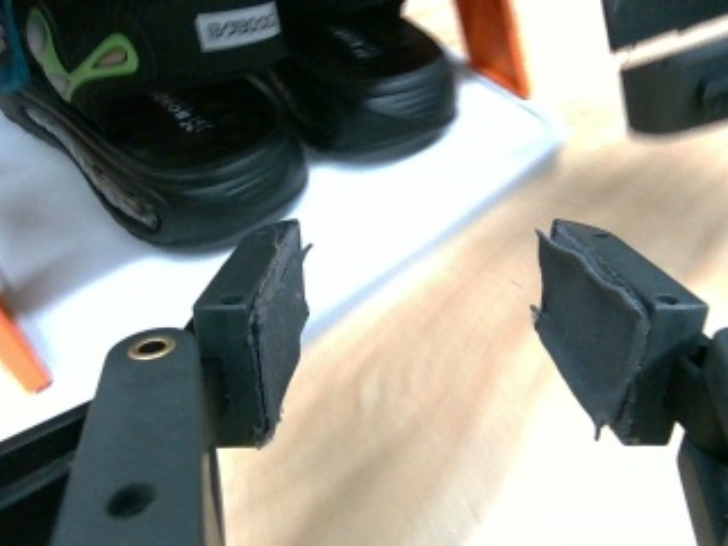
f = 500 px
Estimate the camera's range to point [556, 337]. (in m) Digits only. 0.100
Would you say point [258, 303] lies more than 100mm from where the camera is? no
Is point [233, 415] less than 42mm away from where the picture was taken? no
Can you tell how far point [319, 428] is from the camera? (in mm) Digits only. 154
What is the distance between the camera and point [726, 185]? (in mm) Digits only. 242
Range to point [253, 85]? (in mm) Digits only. 190
